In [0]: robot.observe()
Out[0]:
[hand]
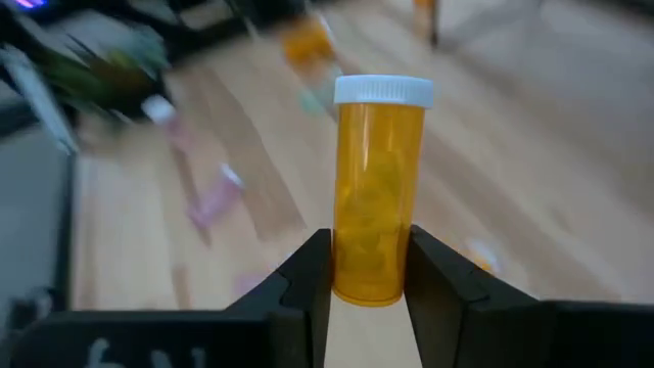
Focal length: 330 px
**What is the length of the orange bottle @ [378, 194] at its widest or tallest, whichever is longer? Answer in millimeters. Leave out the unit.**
63

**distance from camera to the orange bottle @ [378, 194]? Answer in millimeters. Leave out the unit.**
89

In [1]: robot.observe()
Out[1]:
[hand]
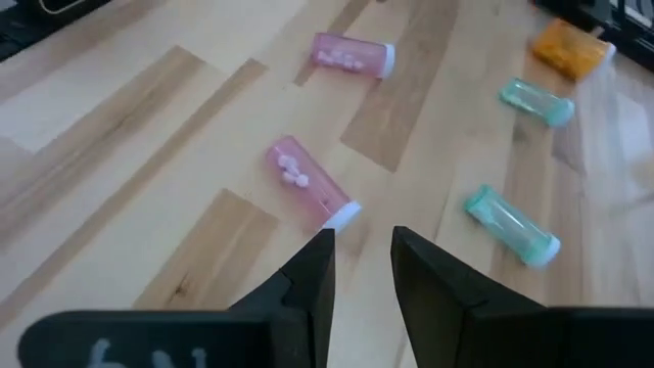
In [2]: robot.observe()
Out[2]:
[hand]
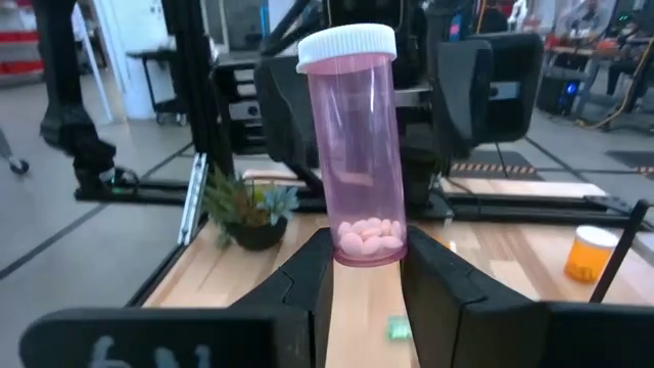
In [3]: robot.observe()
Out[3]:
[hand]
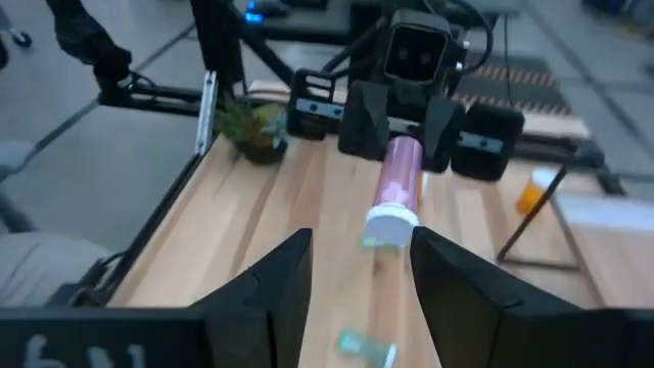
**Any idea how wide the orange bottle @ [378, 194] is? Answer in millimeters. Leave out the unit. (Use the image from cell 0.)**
23

